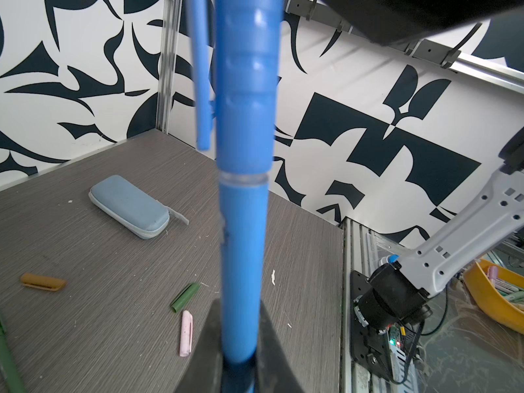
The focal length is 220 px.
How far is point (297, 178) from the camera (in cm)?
72.7
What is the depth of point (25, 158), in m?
0.48
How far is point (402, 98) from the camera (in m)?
0.53
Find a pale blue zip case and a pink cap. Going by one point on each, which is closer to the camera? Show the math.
Pale blue zip case: pixel (130, 205), depth ≈ 45.3 cm
Pink cap: pixel (185, 332), depth ≈ 33.6 cm
Comparison: 33.6 < 45.3
Closer: pink cap
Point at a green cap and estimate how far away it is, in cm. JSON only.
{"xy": [184, 297], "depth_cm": 37.5}
